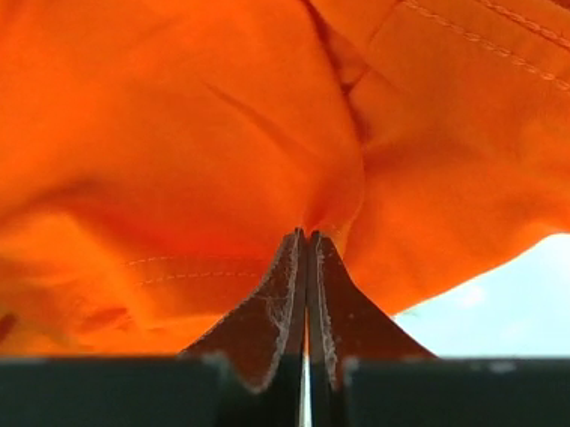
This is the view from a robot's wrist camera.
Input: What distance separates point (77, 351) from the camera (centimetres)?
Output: Close to 23.5cm.
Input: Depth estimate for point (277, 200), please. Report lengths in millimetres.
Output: The camera is 185mm from point (277, 200).
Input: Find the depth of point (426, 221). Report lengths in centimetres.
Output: Looks like 17.1cm.
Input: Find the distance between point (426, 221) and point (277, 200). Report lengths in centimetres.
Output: Looks like 4.6cm.
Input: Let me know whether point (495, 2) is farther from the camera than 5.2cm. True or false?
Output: True.
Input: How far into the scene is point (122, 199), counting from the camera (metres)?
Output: About 0.202m from the camera.
